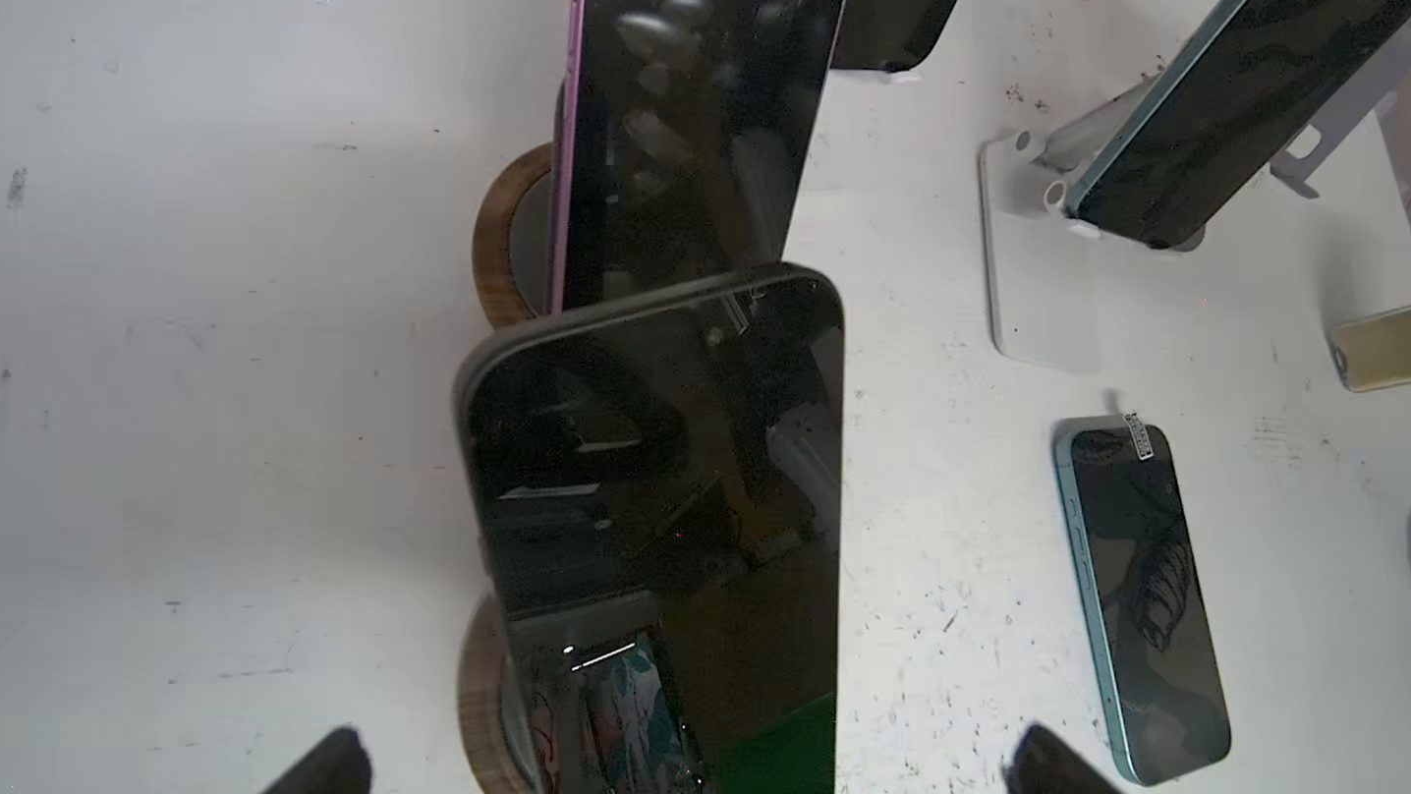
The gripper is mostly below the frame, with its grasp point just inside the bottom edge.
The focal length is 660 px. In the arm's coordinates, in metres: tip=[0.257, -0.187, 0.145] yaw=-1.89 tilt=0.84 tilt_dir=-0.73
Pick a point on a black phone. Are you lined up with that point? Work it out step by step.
Black phone: at (654, 540)
Spot straight below the gripper: (610, 712)
Offset right in the picture ~ 0.002 m
Offset up in the picture ~ 0.029 m
Picture right, in the arm's axes = (cos(yaw), sin(yaw)) = (cos(-1.89), sin(-1.89)) = (-0.314, -0.949)
Picture up, in the arm's axes = (-sin(yaw), cos(yaw)) = (0.949, -0.314)
Move = offset right * picture right + offset up * picture up = 0.002 * (-0.314, -0.949) + 0.029 * (0.949, -0.314) = (0.027, -0.011) m
Goal = tip + move = (0.257, -0.187) + (0.027, -0.011) = (0.284, -0.198) m
Distance to move = sqrt(0.027**2 + (-0.011)**2) = 0.029 m
Lined up (within 0.02 m)? 0.029 >= 0.02, so no
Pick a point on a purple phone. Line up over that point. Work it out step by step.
Purple phone: at (695, 60)
Spot straight below the gripper: (610, 712)
Offset right in the picture ~ 0.016 m
Offset up in the picture ~ 0.138 m
Picture right, in the arm's axes = (cos(yaw), sin(yaw)) = (cos(-1.89), sin(-1.89)) = (-0.314, -0.949)
Picture up, in the arm's axes = (-sin(yaw), cos(yaw)) = (0.949, -0.314)
Move = offset right * picture right + offset up * picture up = 0.016 * (-0.314, -0.949) + 0.138 * (0.949, -0.314) = (0.126, -0.059) m
Goal = tip + move = (0.257, -0.187) + (0.126, -0.059) = (0.383, -0.246) m
Distance to move = sqrt(0.126**2 + (-0.059)**2) = 0.139 m
Lined up before the move (within 0.02 m)? 0.139 >= 0.02, so no
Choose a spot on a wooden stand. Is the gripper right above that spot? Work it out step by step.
Wooden stand: at (484, 722)
Spot straight below the gripper: (610, 712)
Offset right in the picture ~ -0.011 m
Offset up in the picture ~ -0.015 m
Picture right, in the arm's axes = (cos(yaw), sin(yaw)) = (cos(-1.89), sin(-1.89)) = (-0.314, -0.949)
Picture up, in the arm's axes = (-sin(yaw), cos(yaw)) = (0.949, -0.314)
Move = offset right * picture right + offset up * picture up = -0.011 * (-0.314, -0.949) + (-0.015) * (0.949, -0.314) = (-0.011, 0.015) m
Goal = tip + move = (0.257, -0.187) + (-0.011, 0.015) = (0.246, -0.172) m
Distance to move = sqrt((-0.011)**2 + 0.015**2) = 0.019 m
Lined up (within 0.02 m)? 0.019 < 0.02, so yes
